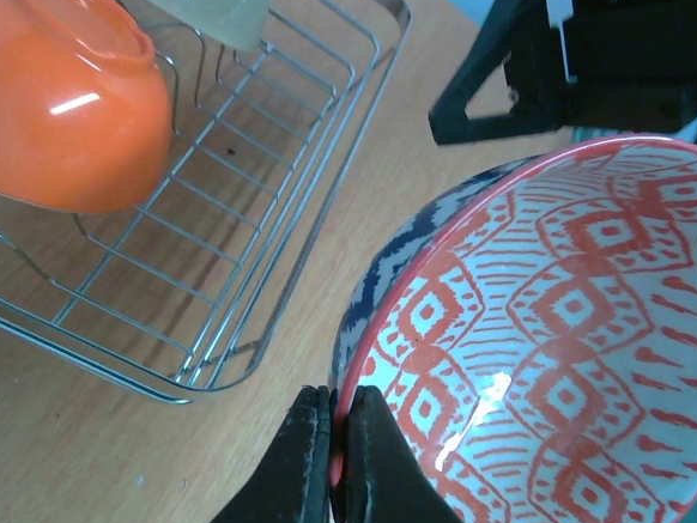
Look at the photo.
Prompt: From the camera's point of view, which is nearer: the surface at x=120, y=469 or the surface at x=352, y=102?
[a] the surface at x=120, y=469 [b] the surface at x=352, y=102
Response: a

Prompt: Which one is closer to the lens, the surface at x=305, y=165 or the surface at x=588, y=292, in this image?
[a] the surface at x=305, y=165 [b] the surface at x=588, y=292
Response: b

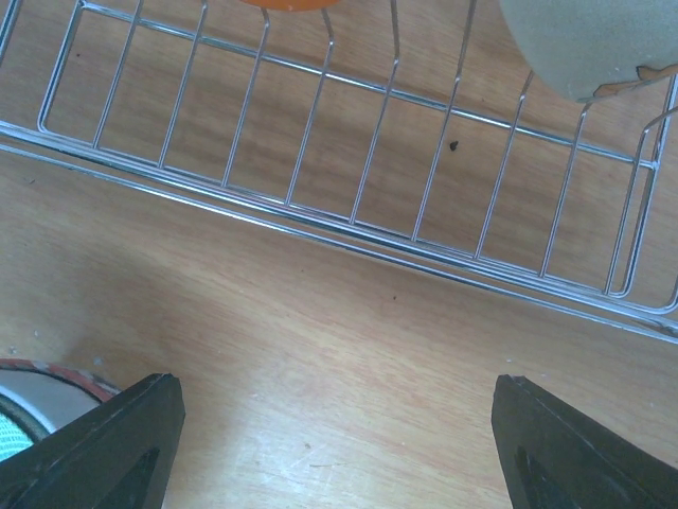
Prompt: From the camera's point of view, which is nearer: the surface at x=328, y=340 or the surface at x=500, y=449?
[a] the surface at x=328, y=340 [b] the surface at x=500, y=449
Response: b

